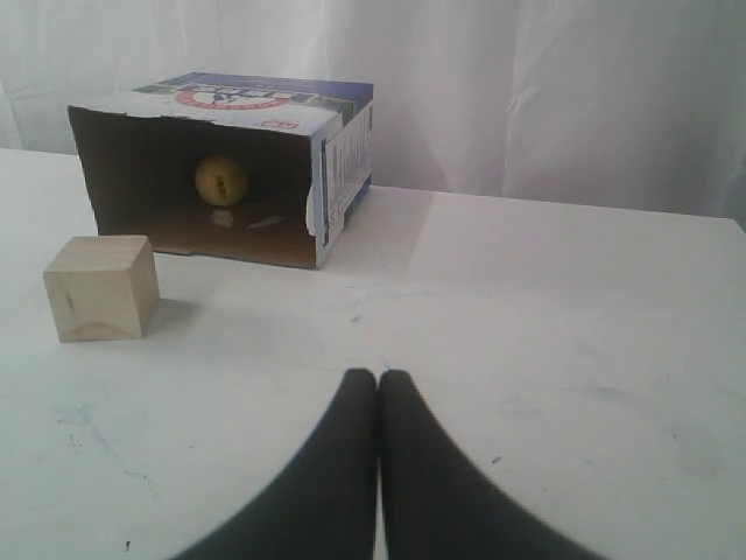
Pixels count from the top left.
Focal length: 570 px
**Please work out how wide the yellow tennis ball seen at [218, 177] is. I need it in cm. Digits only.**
5.8

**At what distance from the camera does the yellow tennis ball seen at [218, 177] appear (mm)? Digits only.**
653

